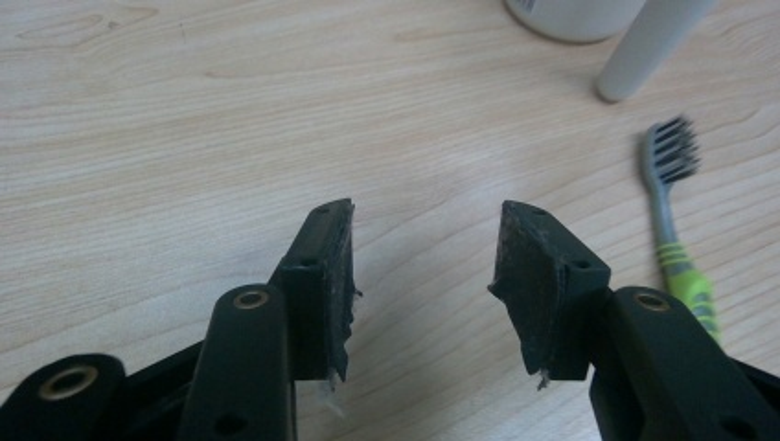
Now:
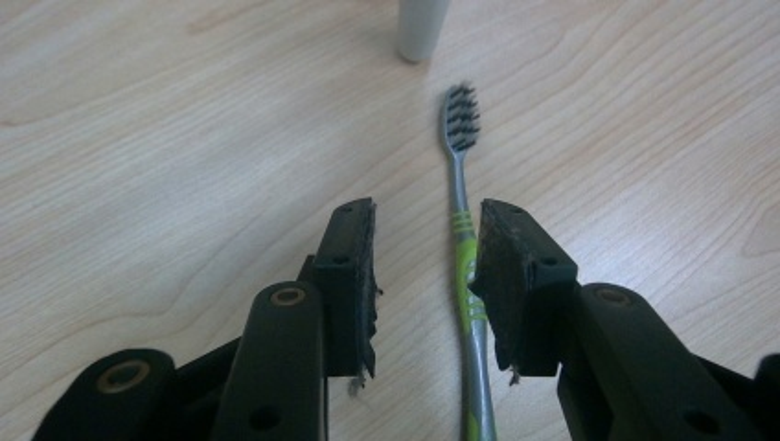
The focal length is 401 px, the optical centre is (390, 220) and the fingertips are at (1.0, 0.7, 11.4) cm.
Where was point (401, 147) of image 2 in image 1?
[596, 172]
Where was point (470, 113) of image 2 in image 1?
[689, 143]
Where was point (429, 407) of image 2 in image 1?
out of view
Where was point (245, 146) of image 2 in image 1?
[433, 137]
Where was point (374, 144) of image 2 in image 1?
[568, 163]
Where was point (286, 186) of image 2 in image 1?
[472, 182]
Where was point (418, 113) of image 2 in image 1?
[613, 145]
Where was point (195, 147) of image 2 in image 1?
[383, 128]
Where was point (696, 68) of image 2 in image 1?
out of view
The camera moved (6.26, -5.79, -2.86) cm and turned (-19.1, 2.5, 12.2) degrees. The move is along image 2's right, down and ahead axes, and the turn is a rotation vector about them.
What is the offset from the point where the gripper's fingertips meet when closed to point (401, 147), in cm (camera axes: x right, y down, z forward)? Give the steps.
Match in image 1: (596, 172)
Lens distortion: small
Without the rotation = (596, 172) rotated by (19.1, -2.5, -12.2) degrees = (567, -19)
Parallax in x = 567 - 401 = 166 px
Pixels from centre = 567 - 390 = 177 px
Depth = (focal length * move right - pixels from centre * move ahead) / parallax = (401 * 6.26 - 177 * (-2.86)) / 166 = (2510.26 - (-506.22)) / 166 = 3016.48 / 166 = 18.2 cm
Right of the camera = (x - centre x) * depth / focal length = (401 - 390) * 18.2 / 401 = 0.5 cm
Down from the camera = (y - centre y) * depth / focal length = (147 - 220) * 18.2 / 401 = -3.3 cm
Offset = (right, down, depth) - fingertips = (0.5, -3.3, 18.2) - (1.0, 0.7, 11.4) = (-0.5, -4.0, 6.8) cm
Between the fingers? no
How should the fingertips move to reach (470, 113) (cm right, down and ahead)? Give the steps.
Match in image 1: (689, 143)
Lens distortion: small
Without the rotation = (689, 143) rotated by (19.1, -2.5, -12.2) degrees = (667, -77)
Parallax in x = 667 - 470 = 197 px
Pixels from centre = 667 - 390 = 277 px
Depth = (focal length * move right - pixels from centre * move ahead) / parallax = (401 * 6.26 - 277 * (-2.86)) / 197 = (2510.26 - (-792.22)) / 197 = 3302.48 / 197 = 16.8 cm
Right of the camera = (x - centre x) * depth / focal length = (470 - 390) * 16.8 / 401 = 3.4 cm
Down from the camera = (y - centre y) * depth / focal length = (113 - 220) * 16.8 / 401 = -4.5 cm
Offset = (right, down, depth) - fingertips = (3.4, -4.5, 16.8) - (1.0, 0.7, 11.4) = (2.4, -5.2, 5.4) cm
Between the fingers? no
